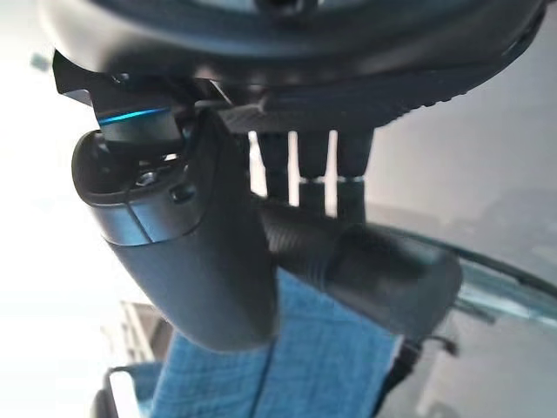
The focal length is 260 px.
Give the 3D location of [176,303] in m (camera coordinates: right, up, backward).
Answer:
(-0.028, -0.023, -0.072)

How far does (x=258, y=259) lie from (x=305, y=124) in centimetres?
4.4

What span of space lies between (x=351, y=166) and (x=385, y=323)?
0.077 metres

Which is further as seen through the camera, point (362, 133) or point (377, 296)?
point (362, 133)

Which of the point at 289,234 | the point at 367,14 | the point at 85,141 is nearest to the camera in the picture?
the point at 367,14

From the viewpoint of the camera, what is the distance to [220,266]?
0.218ft

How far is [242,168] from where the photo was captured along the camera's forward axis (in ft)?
0.240

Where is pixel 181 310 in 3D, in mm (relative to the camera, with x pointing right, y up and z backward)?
(-27, -26, -74)

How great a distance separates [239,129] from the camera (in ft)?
0.310

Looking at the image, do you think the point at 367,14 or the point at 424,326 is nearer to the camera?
the point at 367,14

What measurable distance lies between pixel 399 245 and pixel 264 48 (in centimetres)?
6.5

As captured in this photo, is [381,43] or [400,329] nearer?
[381,43]

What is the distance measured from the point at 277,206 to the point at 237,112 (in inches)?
1.71

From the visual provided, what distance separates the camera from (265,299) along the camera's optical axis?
0.275ft

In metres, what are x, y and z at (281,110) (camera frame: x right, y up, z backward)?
(0.001, 0.027, -0.065)

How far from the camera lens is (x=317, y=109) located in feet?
0.211

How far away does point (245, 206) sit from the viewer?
71 millimetres

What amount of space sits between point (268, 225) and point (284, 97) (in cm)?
5.4

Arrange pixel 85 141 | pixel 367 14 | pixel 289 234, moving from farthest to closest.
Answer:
pixel 289 234, pixel 85 141, pixel 367 14

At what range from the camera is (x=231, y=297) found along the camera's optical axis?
7.4cm

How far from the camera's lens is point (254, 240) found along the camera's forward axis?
7.4cm

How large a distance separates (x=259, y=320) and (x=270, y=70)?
0.232 ft

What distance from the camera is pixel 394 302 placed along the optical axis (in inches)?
2.81
